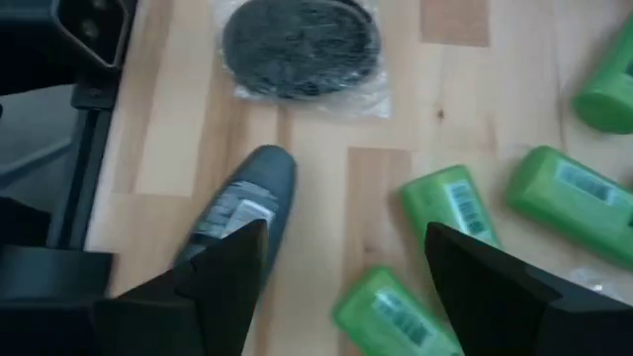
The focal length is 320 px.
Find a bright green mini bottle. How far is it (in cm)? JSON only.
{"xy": [440, 196], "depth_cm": 16.0}
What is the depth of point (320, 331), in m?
0.169
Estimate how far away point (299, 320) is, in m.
0.170
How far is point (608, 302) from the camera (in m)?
0.056
